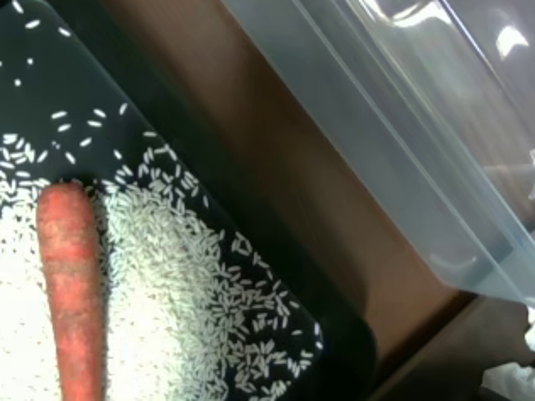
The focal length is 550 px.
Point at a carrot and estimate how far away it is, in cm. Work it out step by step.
Pixel: (65, 214)
Edge pixels: (52, 320), (102, 315)
Size in pixels = sqrt((102 - 52)**2 + (320 - 315)**2) = 50 px
Actual size ~ 2.4 cm
Distance from the camera = focal length * actual size / size in pixels = 550 * 2.4 / 50 = 26.4 cm
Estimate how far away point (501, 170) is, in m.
0.337
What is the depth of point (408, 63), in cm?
32.3
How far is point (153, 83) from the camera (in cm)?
26.9
